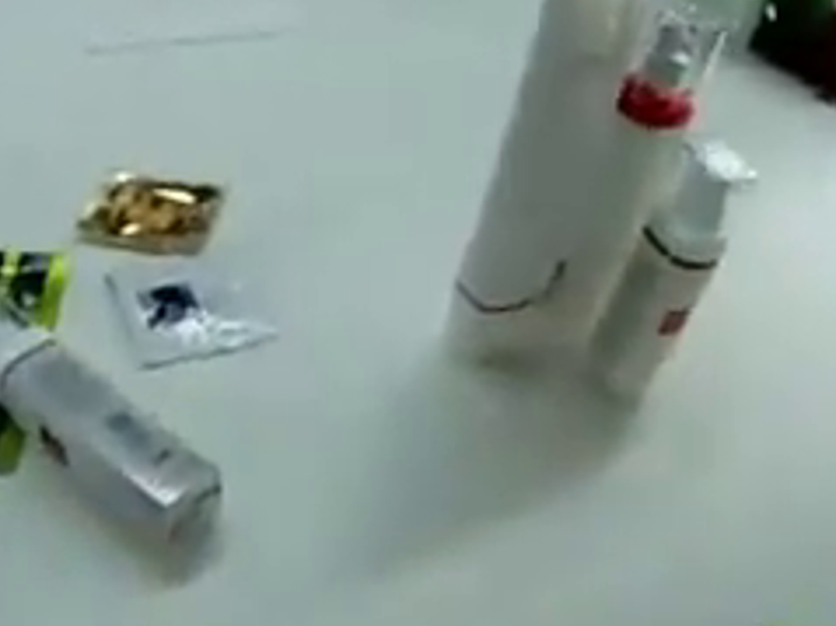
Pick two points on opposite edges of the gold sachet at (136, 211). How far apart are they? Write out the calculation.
True size ≈ 6.5 cm
Edge pixels: (90, 206), (215, 222)
Size in pixels = √((215 − 90)² + (222 − 206)²) = 126 px
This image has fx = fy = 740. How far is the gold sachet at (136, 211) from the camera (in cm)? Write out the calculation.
Depth = focal length × true size ÷ size in pixels = 740 × 6.5 ÷ 126 = 38.2 cm
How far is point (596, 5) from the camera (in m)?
0.221
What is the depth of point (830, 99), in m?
0.857
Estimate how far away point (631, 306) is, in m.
0.285
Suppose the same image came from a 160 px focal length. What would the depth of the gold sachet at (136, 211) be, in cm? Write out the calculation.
Depth = focal length × true size ÷ size in pixels = 160 × 6.5 ÷ 126 = 8.3 cm
